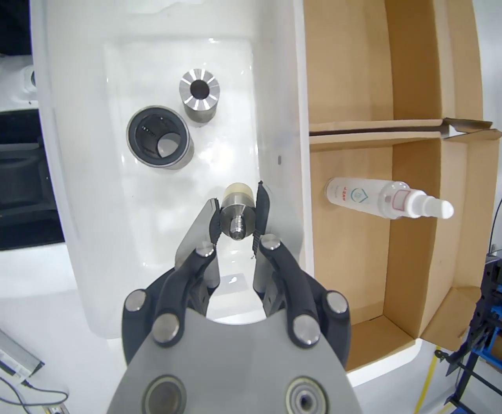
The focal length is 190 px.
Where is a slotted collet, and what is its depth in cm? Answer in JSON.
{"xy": [199, 93], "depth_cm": 17.6}
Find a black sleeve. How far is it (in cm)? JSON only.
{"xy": [159, 137], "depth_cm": 21.2}
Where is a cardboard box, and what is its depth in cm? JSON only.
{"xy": [353, 275], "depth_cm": 30.4}
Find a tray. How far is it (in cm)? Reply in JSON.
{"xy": [137, 243], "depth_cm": 23.3}
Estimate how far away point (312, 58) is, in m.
0.234
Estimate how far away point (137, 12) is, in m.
0.162
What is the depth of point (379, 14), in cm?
24.1
